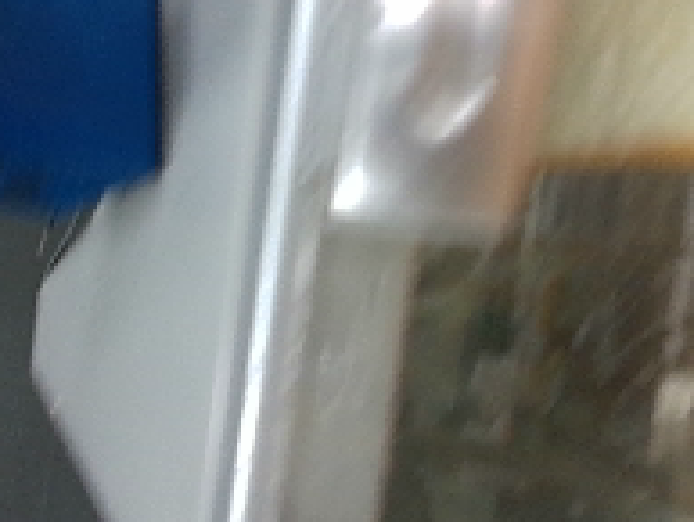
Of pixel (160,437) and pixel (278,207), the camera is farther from pixel (160,437).
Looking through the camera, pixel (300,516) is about 180 millimeters away.
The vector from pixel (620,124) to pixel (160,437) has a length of 115 millimeters.
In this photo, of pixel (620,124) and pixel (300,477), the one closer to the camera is pixel (300,477).
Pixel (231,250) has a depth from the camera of 182 millimeters.
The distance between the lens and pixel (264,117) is 173 millimeters.
